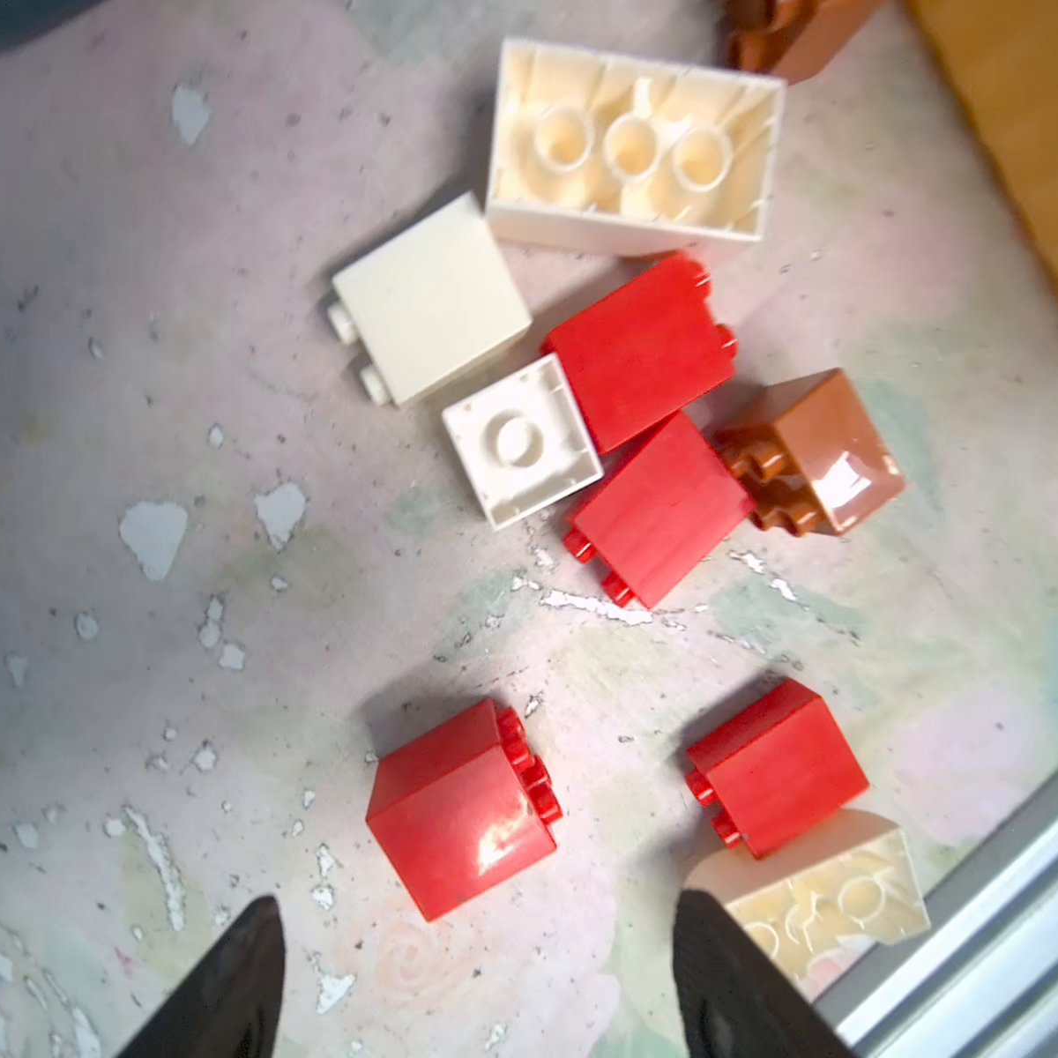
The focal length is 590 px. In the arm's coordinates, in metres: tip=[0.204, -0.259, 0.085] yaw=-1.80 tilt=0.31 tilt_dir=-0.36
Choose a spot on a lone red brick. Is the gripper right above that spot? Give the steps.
Lone red brick: pixel (458, 812)
Spot straight below the gripper: (463, 763)
Gap right in the picture ~ -0.001 m
Gap up in the picture ~ -0.012 m
Picture right, in the arm's axes = (cos(yaw), sin(yaw)) = (cos(-1.80), sin(-1.80)) = (-0.227, -0.974)
Picture up, in the arm's axes = (-sin(yaw), cos(yaw)) = (0.974, -0.227)
Move = gap right * picture right + gap up * picture up = -0.001 * (-0.227, -0.974) + (-0.012) * (0.974, -0.227) = (-0.011, 0.004) m
Target = tip + move = (0.204, -0.259) + (-0.011, 0.004) = (0.193, -0.255) m
Length of the move = sqrt((-0.011)**2 + 0.004**2) = 0.012 m
Lined up (within 0.02 m)? 0.012 < 0.02, so yes
